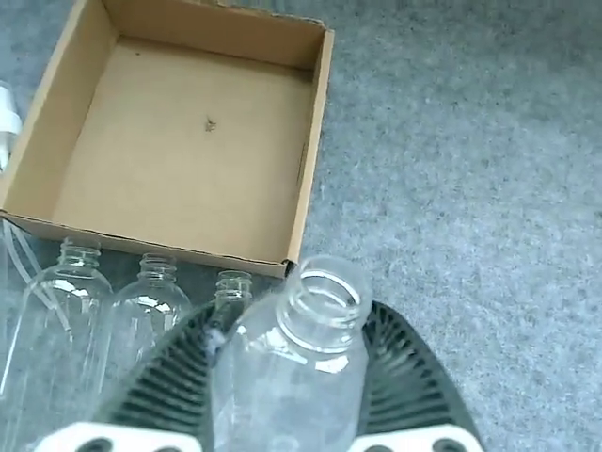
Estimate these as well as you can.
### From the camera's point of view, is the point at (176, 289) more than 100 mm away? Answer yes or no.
Yes.

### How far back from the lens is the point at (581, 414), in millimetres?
244

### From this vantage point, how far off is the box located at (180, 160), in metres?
0.269

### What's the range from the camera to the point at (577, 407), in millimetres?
245

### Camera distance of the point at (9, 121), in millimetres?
247

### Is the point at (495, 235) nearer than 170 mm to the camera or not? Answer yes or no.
No.

